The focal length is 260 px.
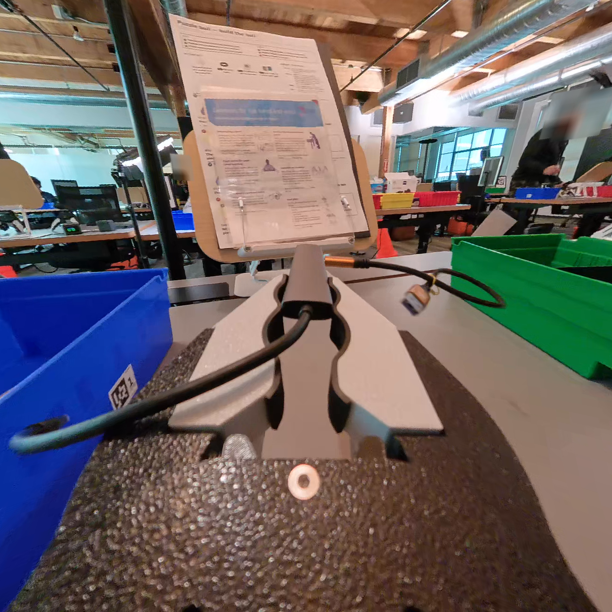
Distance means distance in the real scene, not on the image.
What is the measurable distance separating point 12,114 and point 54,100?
0.80 metres

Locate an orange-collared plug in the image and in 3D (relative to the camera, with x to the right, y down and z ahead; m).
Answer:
[341, 261], at (0.025, -0.032, 0.182)

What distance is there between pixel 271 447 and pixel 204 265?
6.404 feet

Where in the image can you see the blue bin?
(76, 331)

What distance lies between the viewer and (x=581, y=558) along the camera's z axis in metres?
0.14

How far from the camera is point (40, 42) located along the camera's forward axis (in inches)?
170.27

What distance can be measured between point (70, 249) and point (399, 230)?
4.79 m

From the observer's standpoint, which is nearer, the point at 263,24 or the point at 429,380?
the point at 429,380

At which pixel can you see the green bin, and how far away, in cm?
[529,298], 31.9 cm

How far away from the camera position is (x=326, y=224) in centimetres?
47.5

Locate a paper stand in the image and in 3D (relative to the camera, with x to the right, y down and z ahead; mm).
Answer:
(274, 149), at (-57, -286, 467)

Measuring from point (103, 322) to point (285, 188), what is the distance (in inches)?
14.58

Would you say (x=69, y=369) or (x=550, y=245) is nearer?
(x=69, y=369)

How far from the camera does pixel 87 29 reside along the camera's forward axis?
4082mm

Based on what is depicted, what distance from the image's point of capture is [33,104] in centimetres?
482.6

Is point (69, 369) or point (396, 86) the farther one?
point (396, 86)

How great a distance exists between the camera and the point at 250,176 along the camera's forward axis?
17.70 inches

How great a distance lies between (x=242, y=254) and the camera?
0.43m

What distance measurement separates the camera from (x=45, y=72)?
486.3 centimetres

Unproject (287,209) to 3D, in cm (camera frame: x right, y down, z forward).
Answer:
(-3.3, -17.4, 46.1)

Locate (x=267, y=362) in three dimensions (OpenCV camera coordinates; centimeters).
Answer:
(-1.2, 1.8, 8.2)
